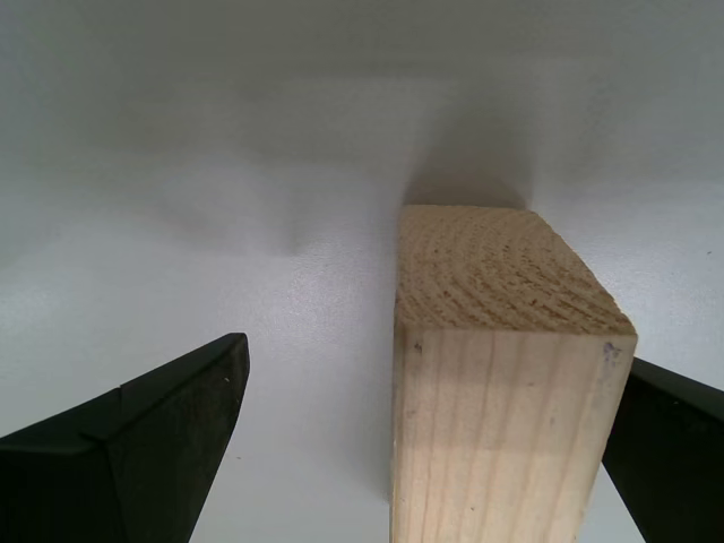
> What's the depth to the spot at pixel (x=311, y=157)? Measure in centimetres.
11.8 cm
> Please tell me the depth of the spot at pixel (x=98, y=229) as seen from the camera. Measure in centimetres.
13.1 cm
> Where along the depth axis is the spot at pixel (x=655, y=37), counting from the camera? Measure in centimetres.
10.1 cm
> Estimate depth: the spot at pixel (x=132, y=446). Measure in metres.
0.066 m
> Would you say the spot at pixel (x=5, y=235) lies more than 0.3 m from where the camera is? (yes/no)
No
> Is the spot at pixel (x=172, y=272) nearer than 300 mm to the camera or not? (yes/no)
Yes
